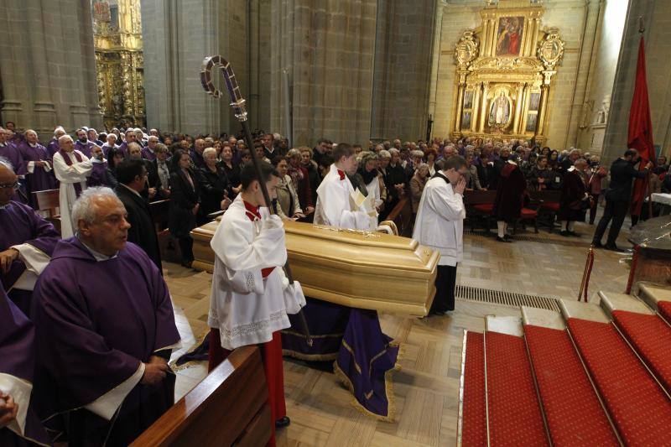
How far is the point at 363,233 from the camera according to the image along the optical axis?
125 inches

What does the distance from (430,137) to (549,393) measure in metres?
21.5

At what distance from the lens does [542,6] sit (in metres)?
20.6

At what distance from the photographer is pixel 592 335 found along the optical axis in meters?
3.42

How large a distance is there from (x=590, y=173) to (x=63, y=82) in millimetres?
13975

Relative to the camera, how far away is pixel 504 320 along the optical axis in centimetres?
429

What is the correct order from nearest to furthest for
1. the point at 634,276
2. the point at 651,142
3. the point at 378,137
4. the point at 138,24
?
the point at 634,276
the point at 651,142
the point at 378,137
the point at 138,24

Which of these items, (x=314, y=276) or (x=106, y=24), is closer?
(x=314, y=276)

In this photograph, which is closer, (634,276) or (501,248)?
(634,276)

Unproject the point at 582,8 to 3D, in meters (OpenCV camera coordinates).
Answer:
(12.17, -10.58, 20.00)

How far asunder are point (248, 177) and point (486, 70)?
2290cm

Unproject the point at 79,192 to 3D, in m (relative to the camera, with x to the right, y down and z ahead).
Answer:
(-3.98, -0.48, 6.30)

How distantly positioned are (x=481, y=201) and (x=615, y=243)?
2.60 metres

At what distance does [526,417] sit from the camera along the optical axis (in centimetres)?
283

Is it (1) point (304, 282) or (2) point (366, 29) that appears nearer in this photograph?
(1) point (304, 282)

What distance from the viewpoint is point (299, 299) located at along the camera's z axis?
8.66 feet

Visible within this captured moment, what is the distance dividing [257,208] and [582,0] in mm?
24102

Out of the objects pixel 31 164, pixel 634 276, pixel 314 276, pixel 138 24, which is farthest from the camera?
pixel 138 24

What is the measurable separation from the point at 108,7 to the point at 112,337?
2404cm

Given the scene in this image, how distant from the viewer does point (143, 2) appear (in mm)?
15898

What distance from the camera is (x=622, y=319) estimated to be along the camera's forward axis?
3436 mm

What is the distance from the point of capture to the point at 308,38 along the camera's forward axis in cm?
717

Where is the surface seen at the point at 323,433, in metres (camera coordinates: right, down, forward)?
(-0.08, 1.43, 2.78)
